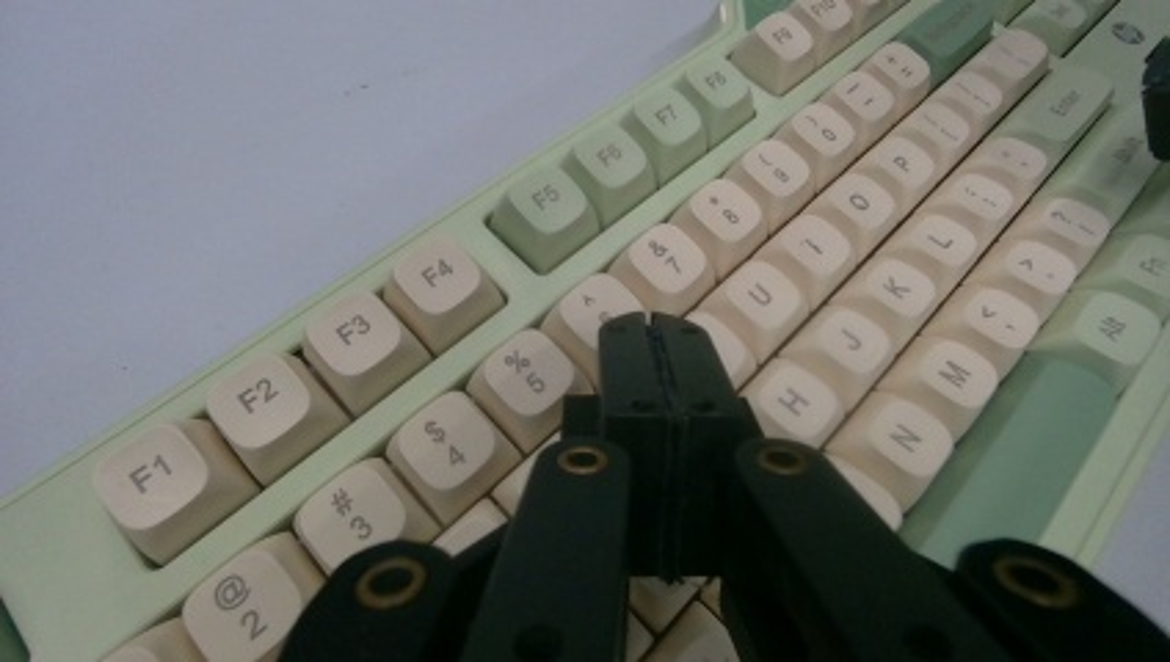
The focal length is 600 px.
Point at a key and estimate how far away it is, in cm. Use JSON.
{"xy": [172, 484], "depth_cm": 9.6}
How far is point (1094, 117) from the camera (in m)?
0.162
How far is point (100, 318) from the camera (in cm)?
15.4
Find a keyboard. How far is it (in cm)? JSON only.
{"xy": [867, 191], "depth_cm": 14.1}
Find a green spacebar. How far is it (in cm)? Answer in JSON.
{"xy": [997, 489], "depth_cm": 10.8}
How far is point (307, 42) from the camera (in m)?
0.213
